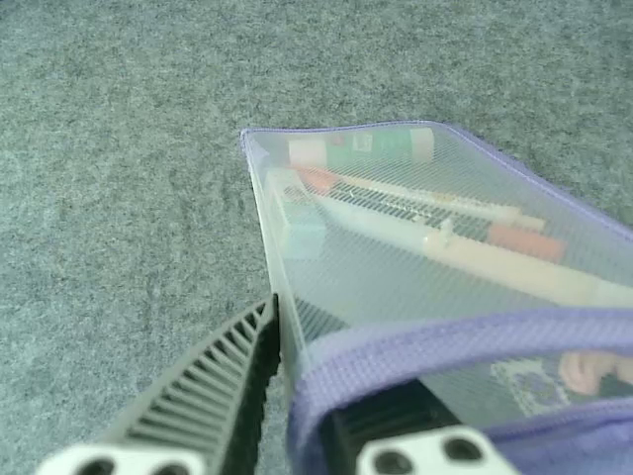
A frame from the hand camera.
Tell me the distance from the viewpoint to the surface at (251,66). Answer in centimetres. No need to be exact.
30
I need to know: is the surface at (54,102) over 40 centimetres from the camera? Return a boolean.
False
between the surface at (157,40) and the surface at (452,334) which is further from camera
surface at (157,40)
